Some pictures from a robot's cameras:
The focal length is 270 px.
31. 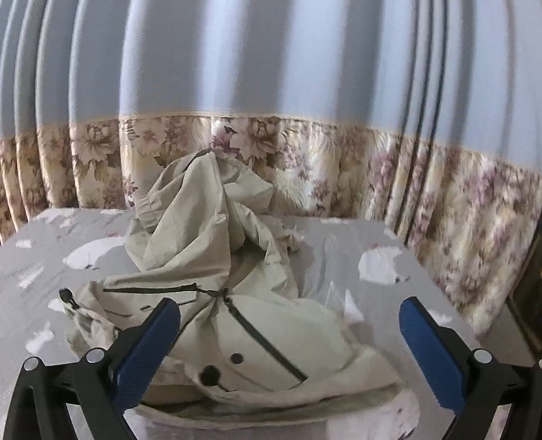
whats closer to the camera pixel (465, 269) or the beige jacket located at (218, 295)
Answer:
The beige jacket located at (218, 295).
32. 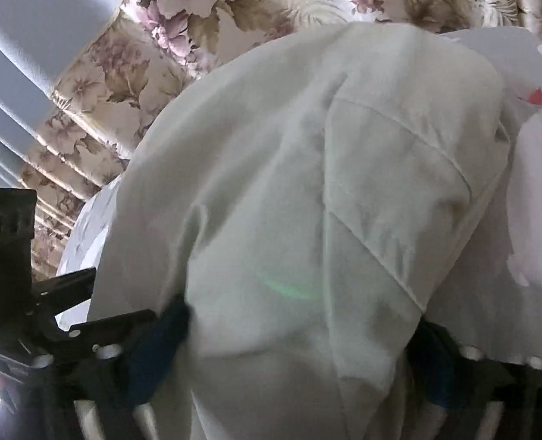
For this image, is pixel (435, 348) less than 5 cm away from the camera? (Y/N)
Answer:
N.
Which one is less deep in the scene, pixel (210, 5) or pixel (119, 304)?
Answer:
Pixel (119, 304).
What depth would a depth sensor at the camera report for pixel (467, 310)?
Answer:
Approximately 9.1 cm.
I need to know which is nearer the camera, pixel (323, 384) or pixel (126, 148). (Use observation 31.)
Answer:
Pixel (323, 384).
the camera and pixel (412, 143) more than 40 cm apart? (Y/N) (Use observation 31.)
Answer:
Y.
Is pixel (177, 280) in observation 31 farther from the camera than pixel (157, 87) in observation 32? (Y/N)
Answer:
N.
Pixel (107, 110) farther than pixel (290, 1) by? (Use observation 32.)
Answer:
Approximately 11.4 cm.
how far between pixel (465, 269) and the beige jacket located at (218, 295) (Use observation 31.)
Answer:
Approximately 80.9 cm.
